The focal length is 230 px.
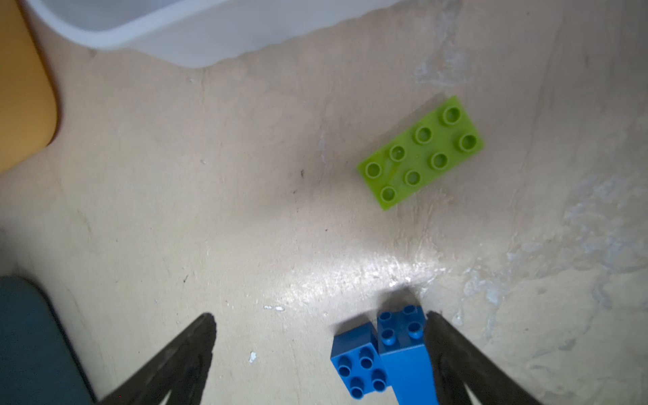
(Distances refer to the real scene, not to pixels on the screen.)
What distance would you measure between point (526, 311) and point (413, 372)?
8.3 cm

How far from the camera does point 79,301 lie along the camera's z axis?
0.736 ft

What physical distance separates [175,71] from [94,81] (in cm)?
7.5

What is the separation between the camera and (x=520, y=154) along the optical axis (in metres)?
0.131

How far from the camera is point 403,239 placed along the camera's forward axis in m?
0.152

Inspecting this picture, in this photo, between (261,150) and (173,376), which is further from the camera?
(261,150)

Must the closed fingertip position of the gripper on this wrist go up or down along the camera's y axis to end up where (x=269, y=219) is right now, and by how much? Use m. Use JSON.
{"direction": "up", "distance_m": 0.038}

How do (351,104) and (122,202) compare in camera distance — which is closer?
(351,104)

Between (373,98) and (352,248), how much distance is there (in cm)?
9.3

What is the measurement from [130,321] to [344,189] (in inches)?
9.19

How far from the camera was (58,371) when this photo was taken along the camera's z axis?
22.1 cm

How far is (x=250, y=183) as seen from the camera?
0.167 meters

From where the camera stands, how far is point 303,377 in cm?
18.6

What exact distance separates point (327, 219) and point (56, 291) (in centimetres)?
29.0

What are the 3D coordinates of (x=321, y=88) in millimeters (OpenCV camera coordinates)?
(1, -67, 146)

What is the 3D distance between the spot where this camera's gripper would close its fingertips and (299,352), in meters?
0.109

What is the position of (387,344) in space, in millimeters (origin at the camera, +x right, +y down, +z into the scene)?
(40, 80, 136)

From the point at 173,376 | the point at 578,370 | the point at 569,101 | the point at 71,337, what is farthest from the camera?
the point at 71,337

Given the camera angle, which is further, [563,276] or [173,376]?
[563,276]

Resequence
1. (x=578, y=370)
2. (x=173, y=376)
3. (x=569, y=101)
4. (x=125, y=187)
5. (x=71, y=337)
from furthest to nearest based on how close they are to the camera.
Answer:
1. (x=71, y=337)
2. (x=125, y=187)
3. (x=578, y=370)
4. (x=569, y=101)
5. (x=173, y=376)

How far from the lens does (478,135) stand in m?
0.124

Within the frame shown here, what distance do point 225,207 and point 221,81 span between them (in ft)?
0.274

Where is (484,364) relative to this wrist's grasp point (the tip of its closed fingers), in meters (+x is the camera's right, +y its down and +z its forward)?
(0.048, -0.005, -0.028)

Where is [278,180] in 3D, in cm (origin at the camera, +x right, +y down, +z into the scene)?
(-3.0, -1.3, 16.2)

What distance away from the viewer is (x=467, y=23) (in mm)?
125

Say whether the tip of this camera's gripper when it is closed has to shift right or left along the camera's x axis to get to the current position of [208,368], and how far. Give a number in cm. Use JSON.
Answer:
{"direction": "left", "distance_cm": 4.5}

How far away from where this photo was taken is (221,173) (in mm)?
170
